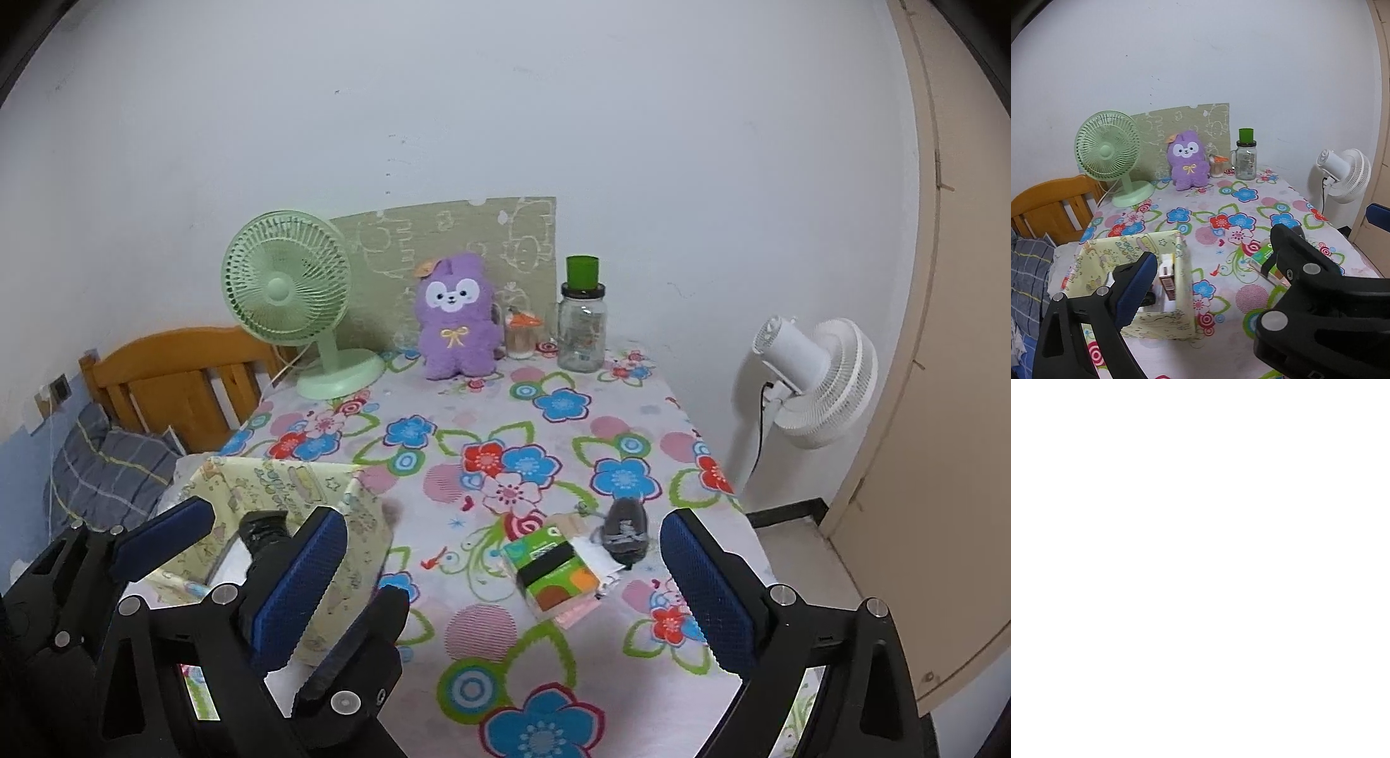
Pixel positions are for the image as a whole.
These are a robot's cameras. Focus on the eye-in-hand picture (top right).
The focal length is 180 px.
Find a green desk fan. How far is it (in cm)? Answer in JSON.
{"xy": [1107, 152], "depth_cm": 40.4}
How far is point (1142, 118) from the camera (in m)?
0.581
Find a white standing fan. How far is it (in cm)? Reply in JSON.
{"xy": [1343, 172], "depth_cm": 70.3}
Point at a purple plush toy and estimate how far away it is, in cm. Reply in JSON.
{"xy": [1189, 161], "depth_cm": 60.0}
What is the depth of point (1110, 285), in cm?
28.0
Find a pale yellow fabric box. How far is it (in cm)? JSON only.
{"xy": [1183, 292], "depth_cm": 20.1}
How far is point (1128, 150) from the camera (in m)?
0.445
